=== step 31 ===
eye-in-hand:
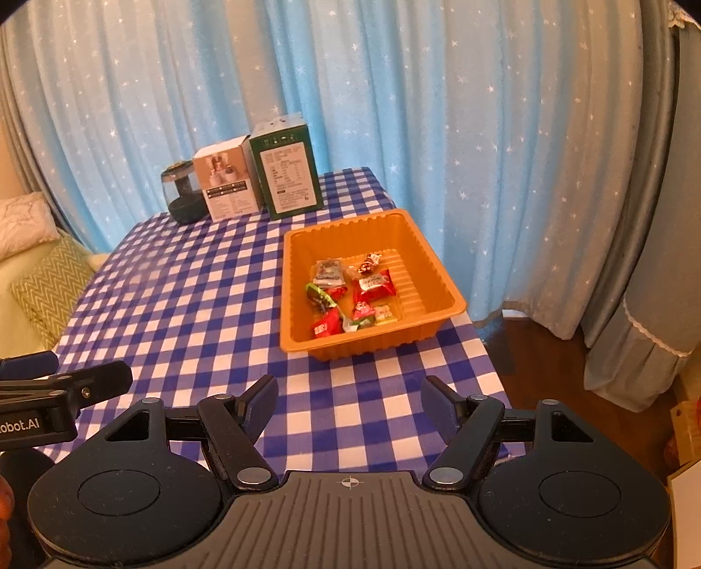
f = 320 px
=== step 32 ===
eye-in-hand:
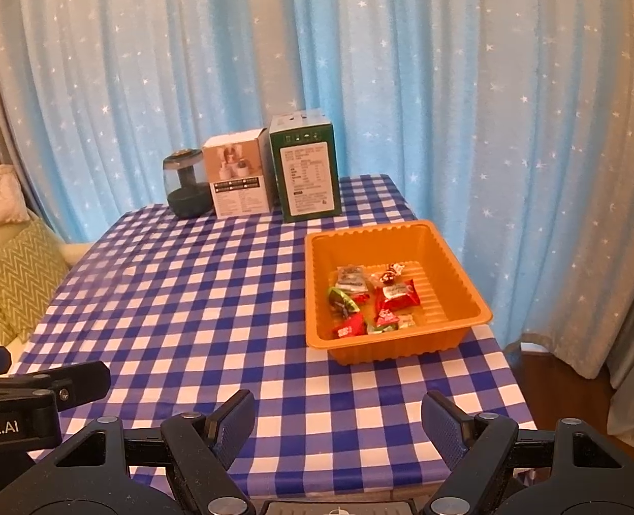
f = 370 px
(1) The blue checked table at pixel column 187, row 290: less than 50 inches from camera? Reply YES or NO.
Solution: YES
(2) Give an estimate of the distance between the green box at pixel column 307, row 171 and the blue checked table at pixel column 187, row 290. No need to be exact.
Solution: The Euclidean distance from the green box at pixel column 307, row 171 to the blue checked table at pixel column 187, row 290 measures 13 inches.
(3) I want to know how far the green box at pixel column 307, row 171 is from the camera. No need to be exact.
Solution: The z-distance from the camera to the green box at pixel column 307, row 171 is 30 inches.
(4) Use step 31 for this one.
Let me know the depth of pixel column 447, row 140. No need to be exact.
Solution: The image puts pixel column 447, row 140 at a depth of 34 inches.
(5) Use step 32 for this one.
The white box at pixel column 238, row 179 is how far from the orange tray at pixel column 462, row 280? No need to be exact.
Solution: The straight-line distance between the orange tray at pixel column 462, row 280 and the white box at pixel column 238, row 179 is 23 inches.
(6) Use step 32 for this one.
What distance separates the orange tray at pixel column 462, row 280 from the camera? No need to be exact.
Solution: The z-distance from the camera to the orange tray at pixel column 462, row 280 is 18 inches.
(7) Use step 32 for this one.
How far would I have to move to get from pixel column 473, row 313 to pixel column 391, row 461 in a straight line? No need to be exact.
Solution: distance from pixel column 473, row 313 to pixel column 391, row 461 is roughly 8 inches
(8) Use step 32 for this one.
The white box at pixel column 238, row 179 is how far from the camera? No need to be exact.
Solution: In camera coordinates, the white box at pixel column 238, row 179 has a depth of 34 inches.
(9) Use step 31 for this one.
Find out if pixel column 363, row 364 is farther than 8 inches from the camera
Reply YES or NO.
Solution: YES
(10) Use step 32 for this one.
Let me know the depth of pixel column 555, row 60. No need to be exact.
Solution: Pixel column 555, row 60 sits 30 inches from the camera.
